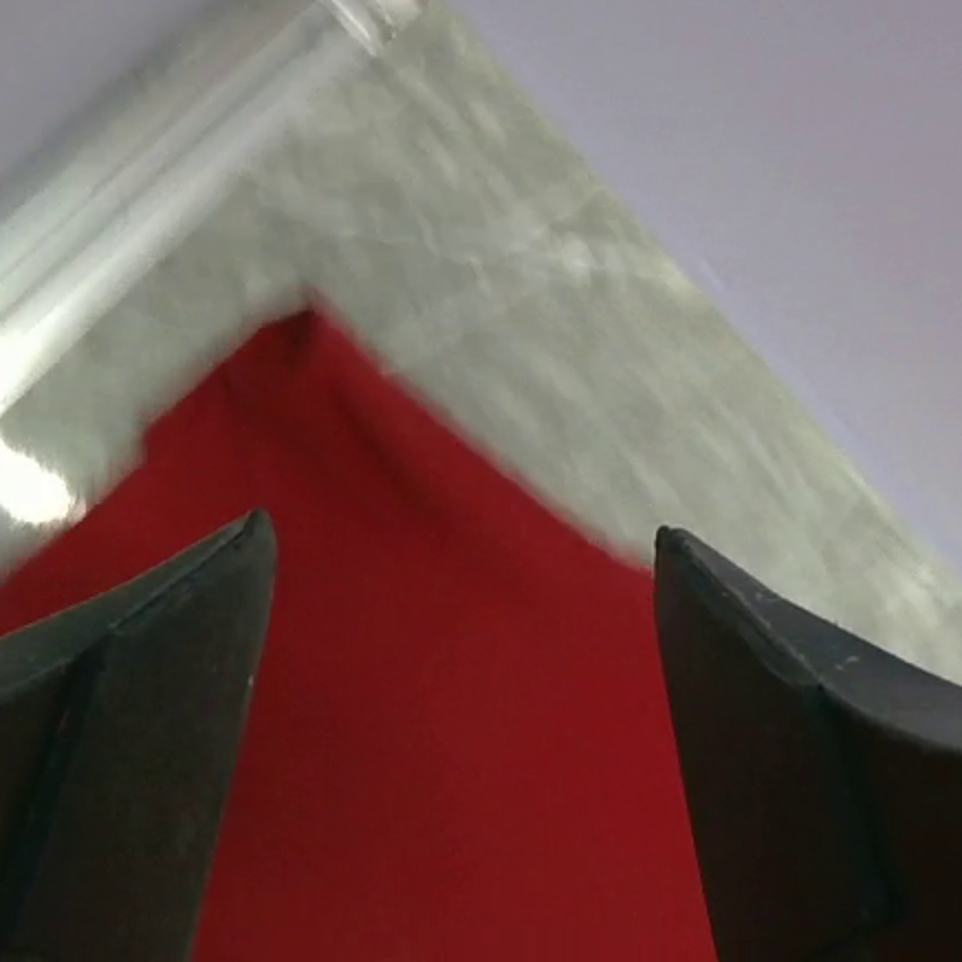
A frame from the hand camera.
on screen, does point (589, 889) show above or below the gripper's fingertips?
below

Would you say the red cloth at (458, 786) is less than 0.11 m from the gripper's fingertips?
no

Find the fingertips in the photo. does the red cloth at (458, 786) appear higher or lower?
lower

